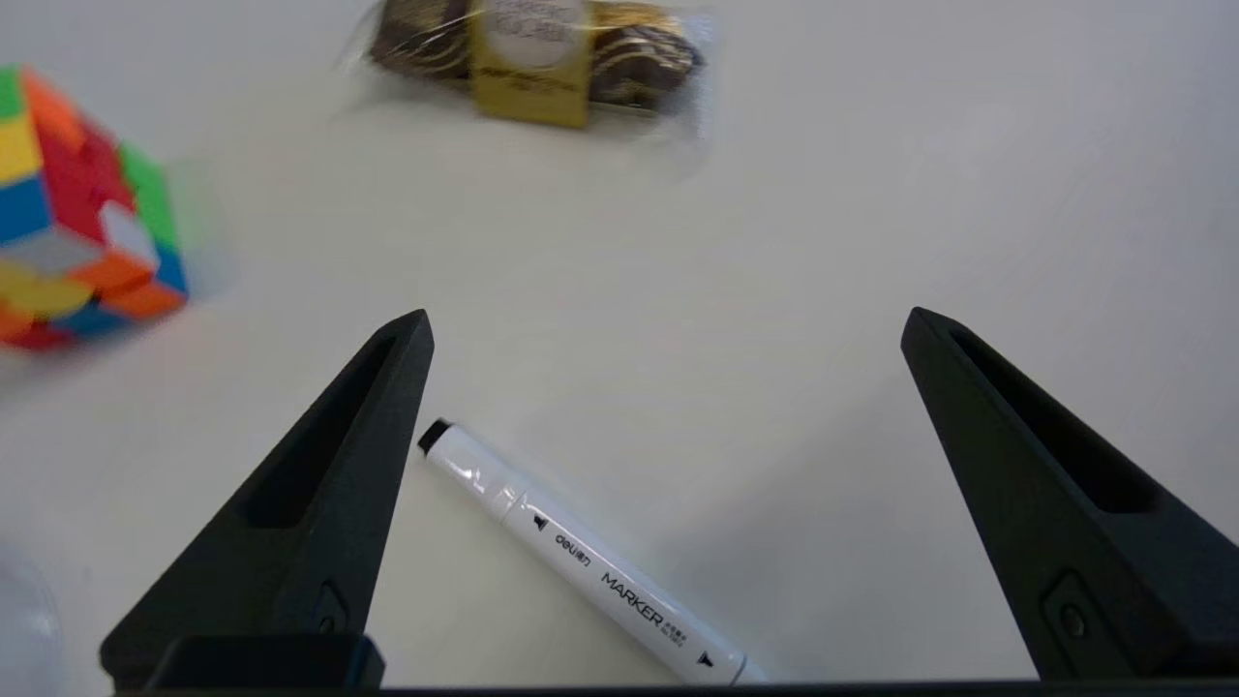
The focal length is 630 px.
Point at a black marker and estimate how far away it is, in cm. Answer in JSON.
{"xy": [581, 560], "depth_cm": 18.2}
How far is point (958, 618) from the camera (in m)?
0.18
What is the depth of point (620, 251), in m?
0.22
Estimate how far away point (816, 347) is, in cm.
20.9
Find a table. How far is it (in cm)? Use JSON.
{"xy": [773, 241], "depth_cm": 21.9}
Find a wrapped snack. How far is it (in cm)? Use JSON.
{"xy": [541, 48], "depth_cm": 21.2}
